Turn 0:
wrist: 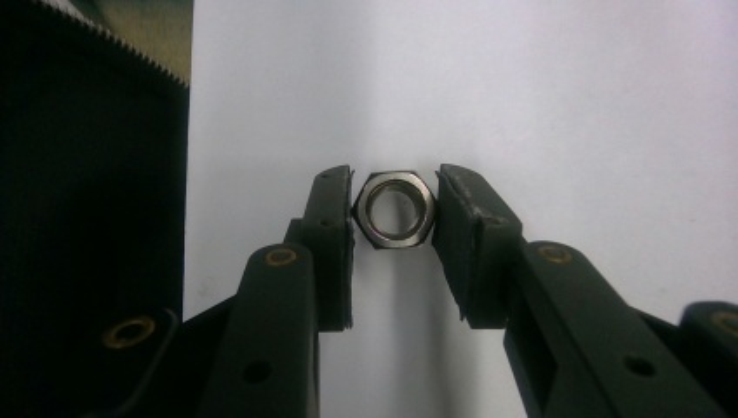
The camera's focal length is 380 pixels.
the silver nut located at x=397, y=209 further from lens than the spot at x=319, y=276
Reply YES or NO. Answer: YES
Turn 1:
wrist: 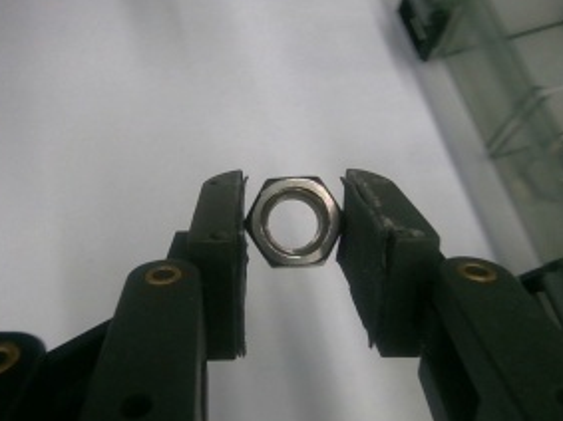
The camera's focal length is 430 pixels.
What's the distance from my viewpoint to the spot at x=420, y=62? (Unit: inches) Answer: 7.2
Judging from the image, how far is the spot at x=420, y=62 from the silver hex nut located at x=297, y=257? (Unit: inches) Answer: 5.1
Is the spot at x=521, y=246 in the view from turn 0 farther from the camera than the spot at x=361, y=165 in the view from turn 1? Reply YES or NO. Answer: NO
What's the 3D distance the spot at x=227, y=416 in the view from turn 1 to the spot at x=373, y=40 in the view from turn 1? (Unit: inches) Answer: 6.3
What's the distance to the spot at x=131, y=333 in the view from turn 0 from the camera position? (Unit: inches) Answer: 2.4
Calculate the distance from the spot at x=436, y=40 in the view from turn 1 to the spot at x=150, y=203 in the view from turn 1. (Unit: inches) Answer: 5.0
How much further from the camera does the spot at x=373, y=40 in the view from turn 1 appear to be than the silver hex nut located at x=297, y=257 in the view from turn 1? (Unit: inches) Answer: 3.8
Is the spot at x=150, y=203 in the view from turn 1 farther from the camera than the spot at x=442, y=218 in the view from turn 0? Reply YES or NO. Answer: YES
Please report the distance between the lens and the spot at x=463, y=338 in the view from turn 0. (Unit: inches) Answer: 4.4
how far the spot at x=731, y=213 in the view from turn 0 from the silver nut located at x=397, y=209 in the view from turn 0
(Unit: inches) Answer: 3.9
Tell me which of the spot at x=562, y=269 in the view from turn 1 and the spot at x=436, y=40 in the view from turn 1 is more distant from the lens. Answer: spot at x=436, y=40 in the view from turn 1
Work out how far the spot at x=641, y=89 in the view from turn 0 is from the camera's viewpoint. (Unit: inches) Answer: 4.5
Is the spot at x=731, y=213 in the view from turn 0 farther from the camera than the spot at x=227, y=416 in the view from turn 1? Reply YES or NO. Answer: NO
